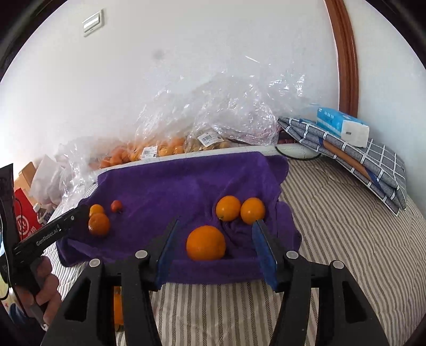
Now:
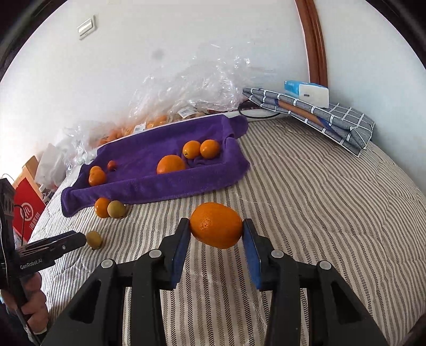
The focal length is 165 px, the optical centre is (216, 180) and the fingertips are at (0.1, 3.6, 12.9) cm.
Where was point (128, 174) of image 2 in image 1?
[137, 223]
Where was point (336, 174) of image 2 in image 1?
[381, 243]
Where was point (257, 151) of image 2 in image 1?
[304, 212]
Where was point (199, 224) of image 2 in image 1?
out of view
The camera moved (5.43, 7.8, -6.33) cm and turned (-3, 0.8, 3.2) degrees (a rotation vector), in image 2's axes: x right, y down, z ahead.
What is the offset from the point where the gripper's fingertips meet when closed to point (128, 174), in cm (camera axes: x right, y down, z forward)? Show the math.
In image 1: (137, 223)
Lens distortion: too large to triangulate
Estimated depth: about 29.1 cm
Right of the camera: about -17.3 cm
Down from the camera: about -1.3 cm
From the fingertips = (right, down, depth) - fingertips = (-17.3, -1.3, 29.1) - (0.1, 3.6, 12.9) = (-17.4, -4.9, 16.2) cm
Would the fingertips close on that exact spot? no
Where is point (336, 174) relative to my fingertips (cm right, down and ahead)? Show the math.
In image 1: (381, 243)
Lens distortion: too large to triangulate
Estimated depth: about 19.6 cm
Right of the camera: about 17.9 cm
Down from the camera: about -1.0 cm
From the fingertips = (right, down, depth) - fingertips = (17.9, -1.0, 19.6) - (0.1, 3.6, 12.9) = (17.8, -4.6, 6.7) cm
Would the fingertips close on that exact spot? no
